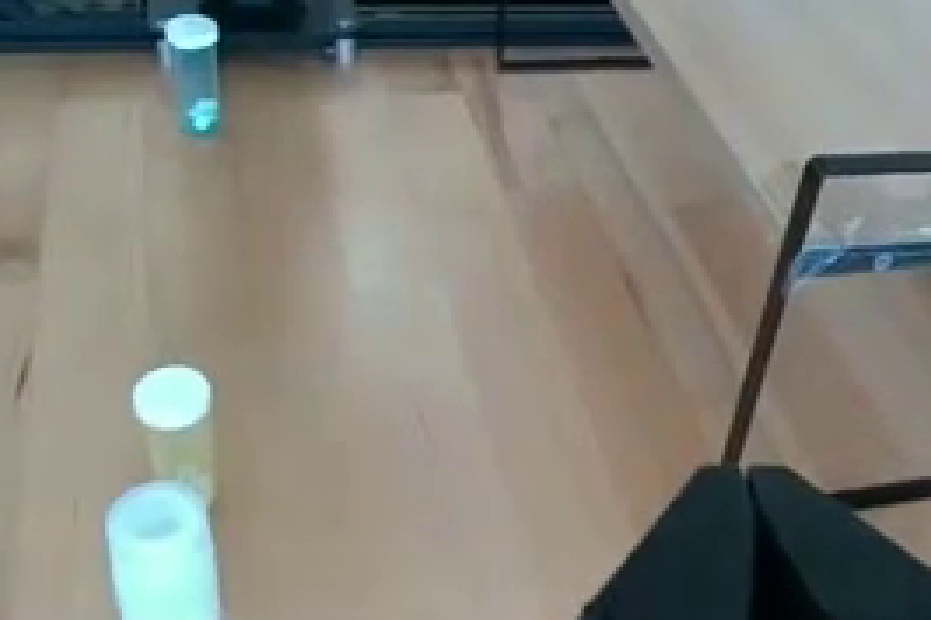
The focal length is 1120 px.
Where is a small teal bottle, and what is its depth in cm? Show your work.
Pixel: (194, 33)
Opposite edges: (191, 15), (196, 134)
Size in the image = sqrt((196 - 191)**2 + (134 - 15)**2) = 119 px
True size ~ 6.7 cm
Distance = focal length * true size / size in the image = 1120 * 6.7 / 119 = 63.1 cm
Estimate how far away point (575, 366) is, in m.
0.55
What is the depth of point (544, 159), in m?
0.68
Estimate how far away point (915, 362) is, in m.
0.59
